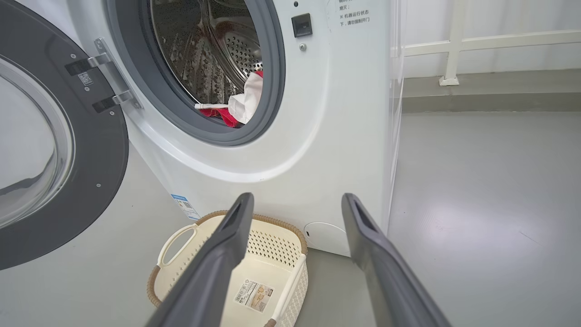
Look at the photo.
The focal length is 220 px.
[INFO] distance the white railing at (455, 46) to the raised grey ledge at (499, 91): 9 inches.
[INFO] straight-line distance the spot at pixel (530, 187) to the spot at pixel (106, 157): 38 inches.
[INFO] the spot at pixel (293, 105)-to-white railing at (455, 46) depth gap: 18 inches.
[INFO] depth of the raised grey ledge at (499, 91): 29 inches.
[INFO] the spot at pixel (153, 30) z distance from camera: 17 inches.
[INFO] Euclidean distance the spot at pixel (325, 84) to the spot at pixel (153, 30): 15 inches.
